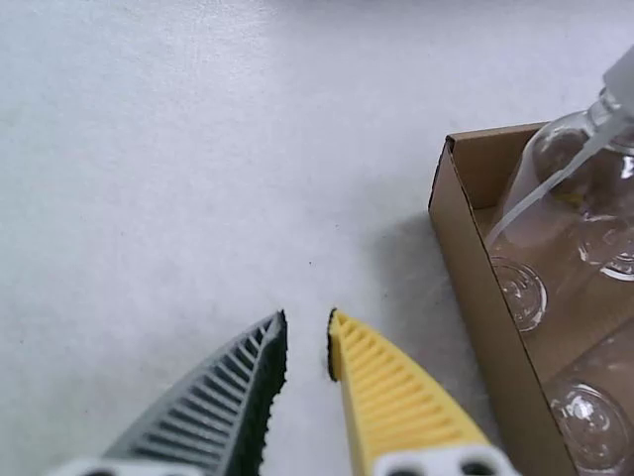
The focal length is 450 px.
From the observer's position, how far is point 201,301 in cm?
20.4

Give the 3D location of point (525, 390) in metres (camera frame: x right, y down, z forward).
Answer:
(0.068, 0.049, 0.146)

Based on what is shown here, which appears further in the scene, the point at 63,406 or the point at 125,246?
the point at 125,246

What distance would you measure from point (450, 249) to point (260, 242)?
9.1 centimetres

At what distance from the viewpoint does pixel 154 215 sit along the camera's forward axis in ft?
0.76

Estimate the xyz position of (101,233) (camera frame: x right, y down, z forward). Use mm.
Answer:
(-108, -3, 226)

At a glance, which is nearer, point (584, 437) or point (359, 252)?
point (584, 437)

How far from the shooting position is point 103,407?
18.0 cm

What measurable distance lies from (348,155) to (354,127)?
0.87 inches

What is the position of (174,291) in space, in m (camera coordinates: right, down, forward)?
(-0.066, 0.024, 0.208)

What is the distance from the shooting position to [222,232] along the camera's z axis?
225 mm

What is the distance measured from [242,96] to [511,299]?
194mm

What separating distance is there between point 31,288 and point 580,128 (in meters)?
0.23

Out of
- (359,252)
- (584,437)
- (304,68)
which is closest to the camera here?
(584,437)

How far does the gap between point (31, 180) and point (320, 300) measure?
6.88 inches

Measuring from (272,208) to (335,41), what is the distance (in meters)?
0.15

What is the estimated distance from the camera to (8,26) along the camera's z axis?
33.0cm

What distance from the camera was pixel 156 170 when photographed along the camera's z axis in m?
0.25

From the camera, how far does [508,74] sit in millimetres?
284

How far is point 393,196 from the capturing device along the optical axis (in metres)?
0.23

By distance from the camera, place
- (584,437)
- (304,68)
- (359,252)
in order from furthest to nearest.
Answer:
(304,68)
(359,252)
(584,437)

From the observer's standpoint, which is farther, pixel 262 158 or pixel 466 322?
pixel 262 158

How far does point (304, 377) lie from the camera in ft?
0.61
